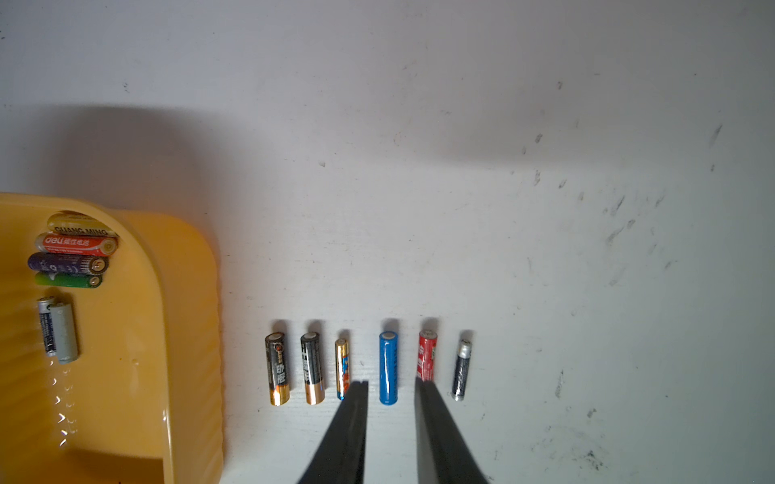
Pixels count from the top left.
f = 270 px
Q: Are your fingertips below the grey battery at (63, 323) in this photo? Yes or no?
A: Yes.
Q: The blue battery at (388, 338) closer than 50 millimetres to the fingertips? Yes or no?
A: no
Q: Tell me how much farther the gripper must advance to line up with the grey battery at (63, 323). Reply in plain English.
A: 92 millimetres along the approach axis.
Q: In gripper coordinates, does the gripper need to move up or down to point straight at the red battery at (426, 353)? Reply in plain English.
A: To aim directly at the red battery at (426, 353), the end effector must shift, in its own frame, down.
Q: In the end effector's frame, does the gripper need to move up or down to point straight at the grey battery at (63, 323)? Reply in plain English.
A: To aim directly at the grey battery at (63, 323), the end effector must shift, in its own frame, down.
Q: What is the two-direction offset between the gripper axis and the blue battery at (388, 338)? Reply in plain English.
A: Move 1 millimetre to the right and 58 millimetres down.
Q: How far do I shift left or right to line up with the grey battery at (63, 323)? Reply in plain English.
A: 244 millimetres to the left or so.
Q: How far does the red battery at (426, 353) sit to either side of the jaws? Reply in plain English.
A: Estimate: 28 millimetres to the right.
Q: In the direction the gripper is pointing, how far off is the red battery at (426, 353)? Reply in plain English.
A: 77 millimetres from the fingertips.
